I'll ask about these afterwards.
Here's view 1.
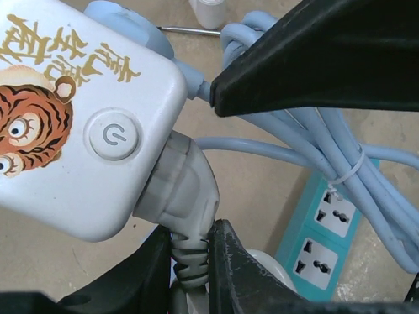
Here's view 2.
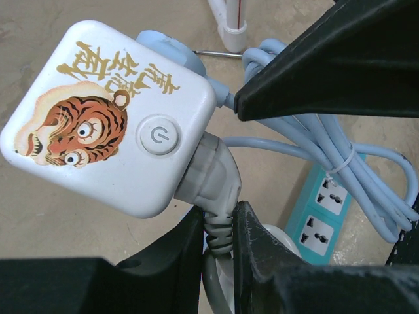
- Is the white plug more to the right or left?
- left
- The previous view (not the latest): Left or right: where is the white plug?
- left
